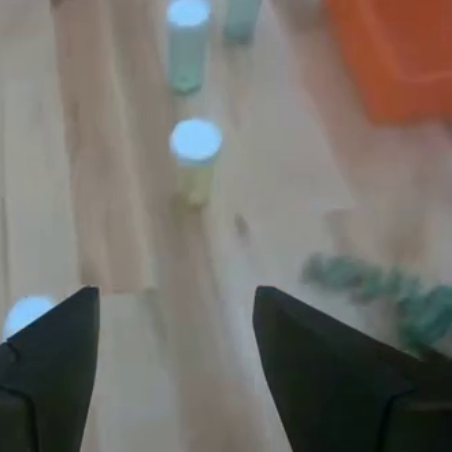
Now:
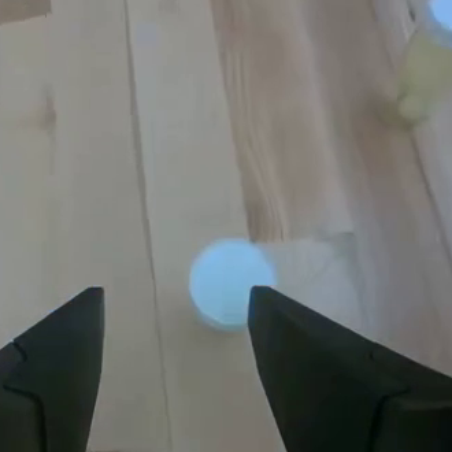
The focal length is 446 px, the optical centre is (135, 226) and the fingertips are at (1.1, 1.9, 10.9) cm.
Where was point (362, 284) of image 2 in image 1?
[159, 327]
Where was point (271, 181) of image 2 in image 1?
[101, 251]
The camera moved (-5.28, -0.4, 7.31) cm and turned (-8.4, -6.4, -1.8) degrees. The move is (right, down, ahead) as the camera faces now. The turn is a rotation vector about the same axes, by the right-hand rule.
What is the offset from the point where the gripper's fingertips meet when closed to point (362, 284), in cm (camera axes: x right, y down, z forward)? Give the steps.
In image 1: (159, 327)
Lens distortion: small
Corrected for the turn = (159, 327) rotated by (8.4, 6.4, 1.8) degrees = (206, 262)
Disparity in x = 206 - 362 = -156 px
Pixels from centre = 206 - 135 = 71 px
Depth = (focal length · move right - pixels from centre · move ahead) / disparity = (446 · (-5.28) - 71 · 7.31) / (-156) = (-2354.88 - 519.01) / (-156) = -2873.89 / (-156) = 18.4 cm
Right of the camera = (x - centre x) · depth / focal length = (362 - 135) · 18.4 / 446 = 9.4 cm
Down from the camera = (y - centre y) · depth / focal length = (284 - 226) · 18.4 / 446 = 2.4 cm
From the fingertips = (right, down, depth) - fingertips = (9.4, 2.4, 18.4) - (1.1, 1.9, 10.9) = (8.3, 0.5, 7.5) cm
Is that point where the fingertips would close? no
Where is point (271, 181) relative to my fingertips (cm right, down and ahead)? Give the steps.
In image 1: (101, 251)
Lens distortion: small
Corrected for the turn = (101, 251) rotated by (8.4, 6.4, 1.8) degrees = (151, 185)
Disparity in x = 151 - 271 = -120 px
Pixels from centre = 151 - 135 = 16 px
Depth = (focal length · move right - pixels from centre · move ahead) / disparity = (446 · (-5.28) - 16 · 7.31) / (-120) = (-2354.88 - 116.96) / (-120) = -2471.84 / (-120) = 20.6 cm
Right of the camera = (x - centre x) · depth / focal length = (271 - 135) · 20.6 / 446 = 6.3 cm
Down from the camera = (y - centre y) · depth / focal length = (181 - 226) · 20.6 / 446 = -2.1 cm
From the fingertips = (right, down, depth) - fingertips = (6.3, -2.1, 20.6) - (1.1, 1.9, 10.9) = (5.2, -4.0, 9.7) cm
Is that point where the fingertips would close? no
